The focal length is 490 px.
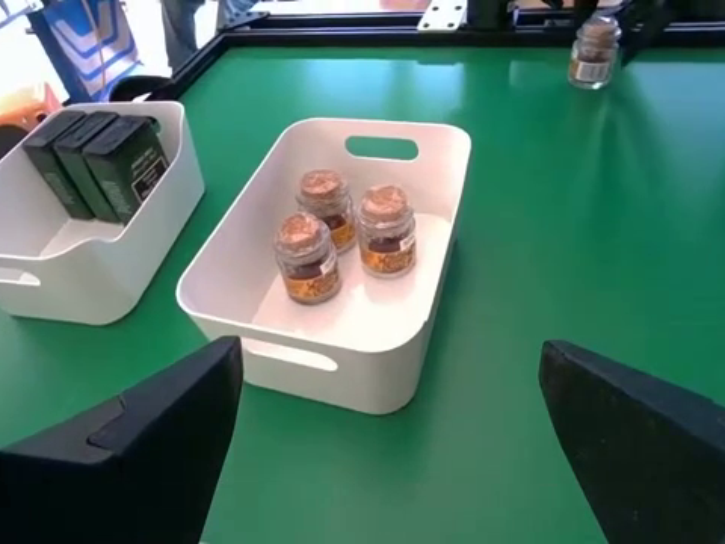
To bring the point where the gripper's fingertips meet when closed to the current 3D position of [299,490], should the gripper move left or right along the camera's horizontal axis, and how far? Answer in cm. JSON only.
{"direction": "left", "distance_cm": 3.9}

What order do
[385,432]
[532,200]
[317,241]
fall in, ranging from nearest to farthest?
[385,432], [317,241], [532,200]

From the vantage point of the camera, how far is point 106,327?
0.36m

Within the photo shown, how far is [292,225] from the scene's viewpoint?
322 mm

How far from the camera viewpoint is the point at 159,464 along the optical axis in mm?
67

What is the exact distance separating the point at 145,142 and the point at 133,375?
19.7 centimetres

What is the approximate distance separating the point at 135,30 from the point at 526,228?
353.0 cm

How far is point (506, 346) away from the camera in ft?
1.04

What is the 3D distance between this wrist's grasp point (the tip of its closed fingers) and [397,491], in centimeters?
18.3

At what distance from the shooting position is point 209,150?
524mm

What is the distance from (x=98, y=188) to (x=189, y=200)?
7.6 centimetres

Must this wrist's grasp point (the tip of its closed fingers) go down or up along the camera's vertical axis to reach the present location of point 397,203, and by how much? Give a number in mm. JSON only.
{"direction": "up", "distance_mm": 66}

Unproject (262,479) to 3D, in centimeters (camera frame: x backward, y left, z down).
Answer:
(-27.4, 5.8, 11.9)

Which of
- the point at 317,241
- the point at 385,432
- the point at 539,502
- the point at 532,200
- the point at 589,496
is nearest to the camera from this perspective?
the point at 589,496

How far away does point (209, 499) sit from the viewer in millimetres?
86

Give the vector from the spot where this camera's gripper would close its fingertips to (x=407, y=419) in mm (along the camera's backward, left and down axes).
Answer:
(-182, -22, 67)

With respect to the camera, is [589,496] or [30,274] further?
[30,274]

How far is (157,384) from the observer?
0.08 metres

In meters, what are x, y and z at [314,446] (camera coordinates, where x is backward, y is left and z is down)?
(-0.285, 0.028, 0.103)

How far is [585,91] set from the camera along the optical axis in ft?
1.70

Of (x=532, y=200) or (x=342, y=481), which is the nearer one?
(x=342, y=481)

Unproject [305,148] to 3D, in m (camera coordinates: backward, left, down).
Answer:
(-0.383, 0.045, -0.097)

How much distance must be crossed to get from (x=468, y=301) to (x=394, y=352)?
5.07 inches

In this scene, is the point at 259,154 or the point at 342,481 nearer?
the point at 342,481

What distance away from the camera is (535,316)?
332 millimetres

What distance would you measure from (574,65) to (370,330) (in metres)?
0.37

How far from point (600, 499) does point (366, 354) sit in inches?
5.98
